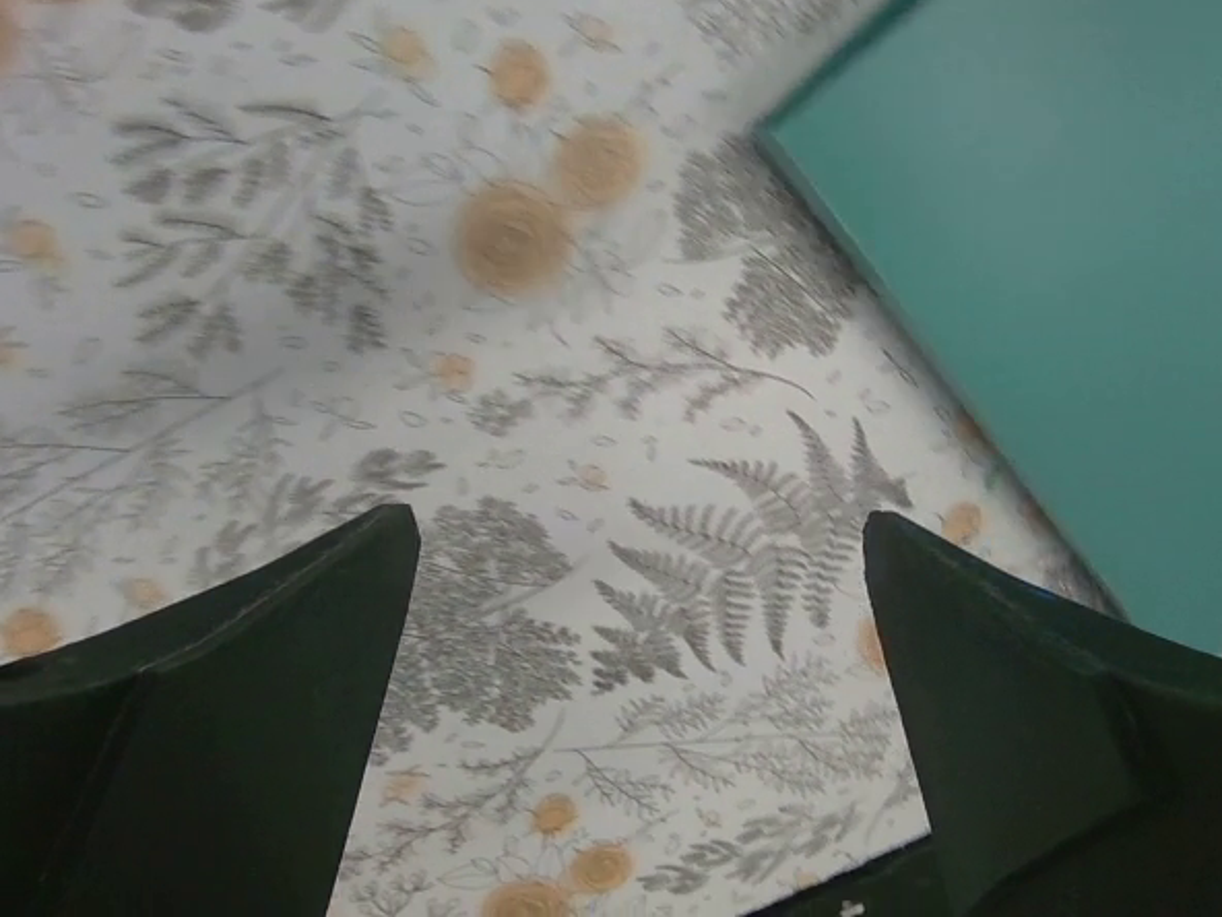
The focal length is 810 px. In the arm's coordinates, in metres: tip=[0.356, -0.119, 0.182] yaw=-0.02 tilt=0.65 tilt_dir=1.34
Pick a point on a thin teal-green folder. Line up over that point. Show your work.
Thin teal-green folder: at (1062, 153)
Going straight down, the gripper lands at: (573, 374)
Error right in the image ≈ 0.184 m
Error up in the image ≈ 0.082 m
Image right, in the arm's axes = (cos(yaw), sin(yaw)) = (cos(-0.02), sin(-0.02)) = (1.000, -0.020)
Image up, in the arm's axes = (-sin(yaw), cos(yaw)) = (0.020, 1.000)
Move = error right × image right + error up × image up = 0.184 × (1.000, -0.020) + 0.082 × (0.020, 1.000) = (0.186, 0.078) m
Target = tip + move = (0.356, -0.119) + (0.186, 0.078) = (0.542, -0.041) m
Distance to move = √(0.186² + 0.078²) = 0.202 m
Lined up to begin with (within 0.02 m)? 0.202 ≥ 0.02, so no
